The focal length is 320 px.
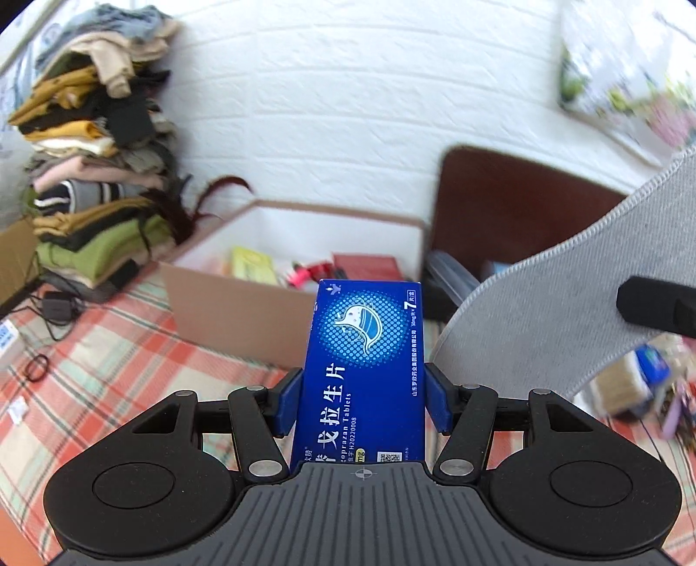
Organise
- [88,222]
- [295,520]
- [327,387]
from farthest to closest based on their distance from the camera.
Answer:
[88,222] → [327,387] → [295,520]

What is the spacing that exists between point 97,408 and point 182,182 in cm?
39.7

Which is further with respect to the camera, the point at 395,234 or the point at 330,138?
the point at 395,234

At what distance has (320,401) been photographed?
13.3cm

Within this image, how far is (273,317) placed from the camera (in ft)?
1.109

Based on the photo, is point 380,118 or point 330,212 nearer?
point 380,118

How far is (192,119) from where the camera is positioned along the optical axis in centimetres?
48.5

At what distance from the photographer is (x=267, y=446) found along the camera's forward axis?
0.226ft

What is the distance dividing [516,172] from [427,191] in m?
0.147

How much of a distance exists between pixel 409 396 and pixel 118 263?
1.831 feet

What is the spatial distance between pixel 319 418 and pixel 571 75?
509mm

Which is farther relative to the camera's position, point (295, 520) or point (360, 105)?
point (360, 105)

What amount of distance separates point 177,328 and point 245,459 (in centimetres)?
39.8

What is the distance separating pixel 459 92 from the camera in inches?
15.62

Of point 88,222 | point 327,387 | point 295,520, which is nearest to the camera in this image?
point 295,520

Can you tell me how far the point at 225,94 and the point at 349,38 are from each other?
0.234m

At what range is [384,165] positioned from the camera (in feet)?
1.584

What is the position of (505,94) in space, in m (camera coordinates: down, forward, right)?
(-0.297, 0.381, 0.213)

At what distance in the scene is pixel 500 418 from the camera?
0.089m

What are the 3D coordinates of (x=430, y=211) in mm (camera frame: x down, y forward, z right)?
(-135, 507, 113)

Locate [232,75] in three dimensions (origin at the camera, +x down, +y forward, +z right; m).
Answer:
(-0.376, 0.433, -0.220)

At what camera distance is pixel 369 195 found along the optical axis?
0.515 m

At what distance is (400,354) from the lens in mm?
146
